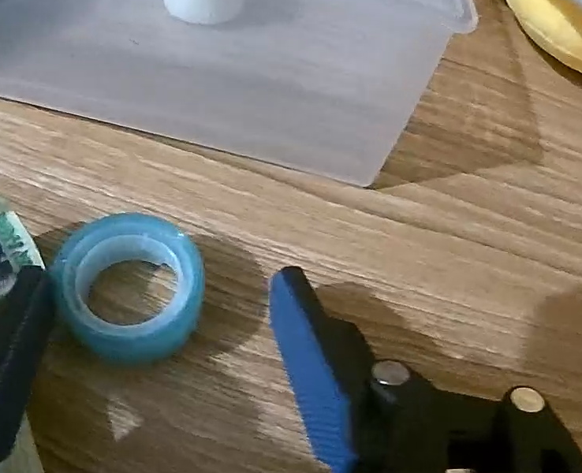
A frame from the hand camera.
[request] In three-dimensional space, how far apart are pixel (88, 48) and pixel (302, 448), in cm? Format: JSON
[reply] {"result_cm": 13.0}
[request] How far does pixel (107, 103) lie from the point of view of this shot, in cm? Format: JSON
[reply] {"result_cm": 15.0}
[request] What's the camera depth reading for pixel (88, 48), in cm? Format: JSON
[reply] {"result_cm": 12.9}
[request] Let me know the depth of pixel (302, 448). Use cm. Format: JSON
[reply] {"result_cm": 12.1}
[request] Ranking pixel (536, 224) and pixel (501, 35) by distance from the camera, which comes out farther? Format: JSON
[reply] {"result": "pixel (501, 35)"}
[request] Let me know the depth of pixel (488, 214). Use cm. Format: JSON
[reply] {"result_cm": 17.1}
